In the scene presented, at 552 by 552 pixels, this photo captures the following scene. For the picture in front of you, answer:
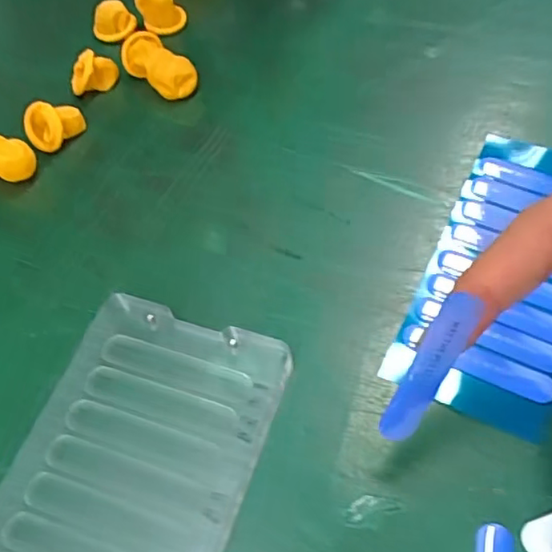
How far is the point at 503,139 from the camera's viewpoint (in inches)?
9.75

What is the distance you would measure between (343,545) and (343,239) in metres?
0.109

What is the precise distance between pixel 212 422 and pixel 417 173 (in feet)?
0.427

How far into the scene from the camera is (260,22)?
304 mm

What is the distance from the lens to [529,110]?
0.257 meters

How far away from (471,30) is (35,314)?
23.3 centimetres

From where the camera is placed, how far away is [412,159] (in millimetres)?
247

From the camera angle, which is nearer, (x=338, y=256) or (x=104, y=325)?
(x=104, y=325)

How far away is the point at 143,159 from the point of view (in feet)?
0.851

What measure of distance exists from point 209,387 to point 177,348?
18mm

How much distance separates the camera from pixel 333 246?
0.753ft

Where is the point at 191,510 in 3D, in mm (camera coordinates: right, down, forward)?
(-25, 68, 172)

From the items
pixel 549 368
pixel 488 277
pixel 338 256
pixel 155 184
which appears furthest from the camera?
pixel 155 184

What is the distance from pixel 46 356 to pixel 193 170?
95 mm

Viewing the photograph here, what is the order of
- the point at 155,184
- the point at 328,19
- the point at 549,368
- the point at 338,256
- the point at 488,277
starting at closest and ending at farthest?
the point at 488,277 < the point at 549,368 < the point at 338,256 < the point at 155,184 < the point at 328,19

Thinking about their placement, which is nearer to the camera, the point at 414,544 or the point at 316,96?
the point at 414,544

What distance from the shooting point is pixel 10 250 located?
239 mm

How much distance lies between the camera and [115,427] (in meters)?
0.187

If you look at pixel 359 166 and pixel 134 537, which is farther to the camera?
pixel 359 166

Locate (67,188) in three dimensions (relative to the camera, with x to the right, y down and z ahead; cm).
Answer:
(-8.8, -3.7, 25.5)

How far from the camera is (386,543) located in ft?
0.571

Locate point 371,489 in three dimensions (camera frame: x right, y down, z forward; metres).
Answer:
(0.029, 0.066, 0.182)

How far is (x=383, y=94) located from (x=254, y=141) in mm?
63
